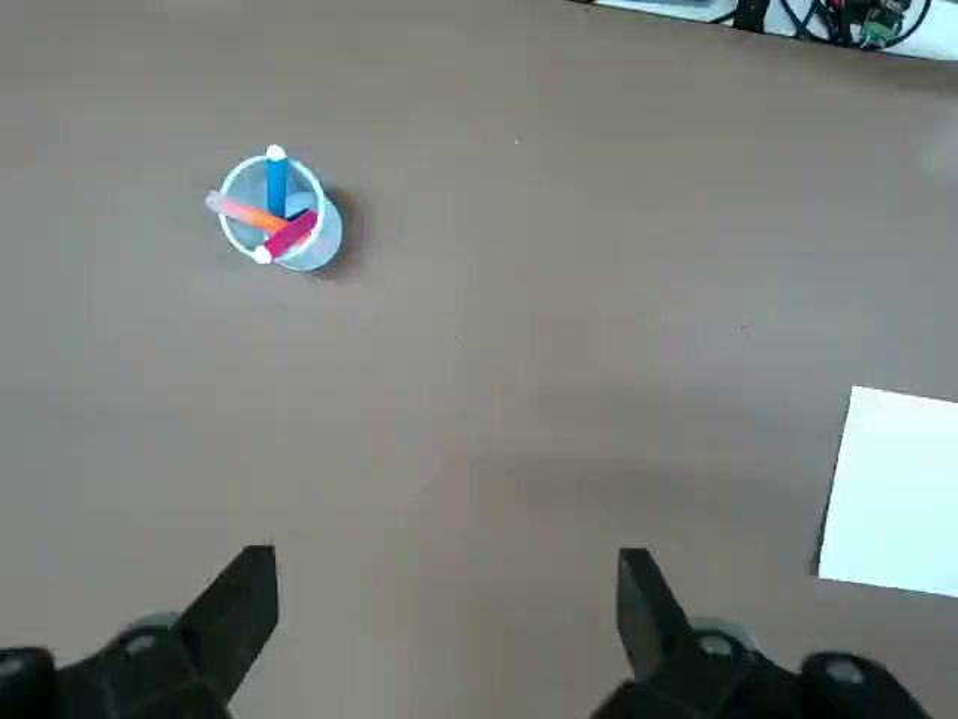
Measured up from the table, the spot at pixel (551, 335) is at 0 millimetres.
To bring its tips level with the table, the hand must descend 452 millimetres.
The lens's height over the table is 604 millimetres.
